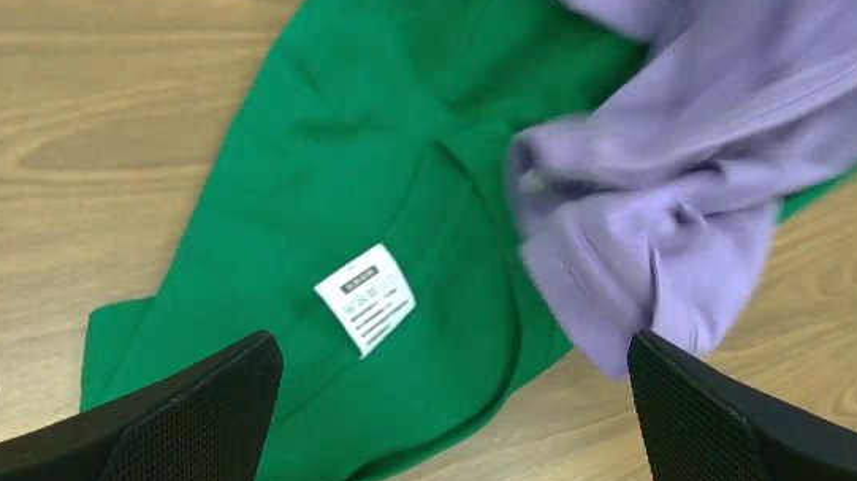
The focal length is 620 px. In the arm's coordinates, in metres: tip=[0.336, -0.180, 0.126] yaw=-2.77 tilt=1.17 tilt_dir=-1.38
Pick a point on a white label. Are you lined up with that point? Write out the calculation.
White label: pixel (368, 293)
Spot straight below the gripper: (360, 370)
Error right in the image ≈ -0.001 m
Error up in the image ≈ 0.027 m
Image right, in the arm's axes = (cos(yaw), sin(yaw)) = (cos(-2.77), sin(-2.77)) = (-0.932, -0.363)
Image up, in the arm's axes = (-sin(yaw), cos(yaw)) = (0.363, -0.932)
Move = error right × image right + error up × image up = -0.001 × (-0.932, -0.363) + 0.027 × (0.363, -0.932) = (0.011, -0.025) m
New position = tip + move = (0.336, -0.180) + (0.011, -0.025) = (0.347, -0.205) m
Length of the move = √(0.011² + (-0.025)²) = 0.027 m
Lined up (within 0.02 m)? 0.027 ≥ 0.02, so no
